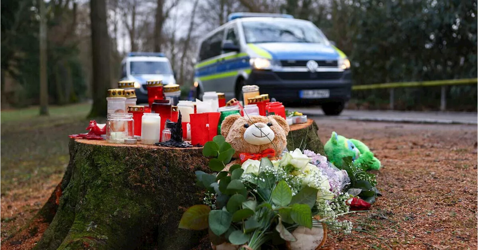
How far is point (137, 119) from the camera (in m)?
3.266
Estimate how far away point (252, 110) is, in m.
3.162
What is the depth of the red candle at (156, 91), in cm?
364.5
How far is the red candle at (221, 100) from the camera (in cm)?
385.0
